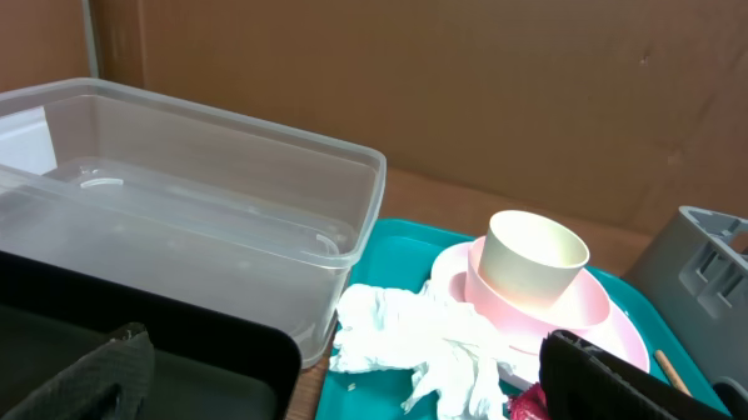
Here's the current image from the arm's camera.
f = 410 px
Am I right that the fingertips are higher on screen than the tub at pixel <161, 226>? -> No
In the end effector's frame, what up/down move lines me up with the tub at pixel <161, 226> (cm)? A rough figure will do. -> Down 6 centimeters
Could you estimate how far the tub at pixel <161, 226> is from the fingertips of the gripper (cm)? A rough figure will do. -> Roughly 21 centimeters
